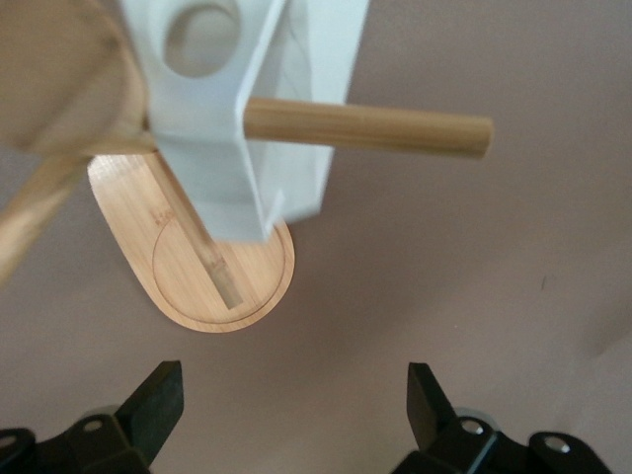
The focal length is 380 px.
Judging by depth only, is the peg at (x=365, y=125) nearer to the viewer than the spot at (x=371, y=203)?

Yep.

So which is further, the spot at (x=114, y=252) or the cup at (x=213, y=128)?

The spot at (x=114, y=252).

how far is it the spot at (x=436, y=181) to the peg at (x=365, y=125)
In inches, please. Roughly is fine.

14 inches.

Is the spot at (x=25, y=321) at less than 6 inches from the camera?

Nope.

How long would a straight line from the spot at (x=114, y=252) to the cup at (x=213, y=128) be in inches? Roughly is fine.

11 inches.

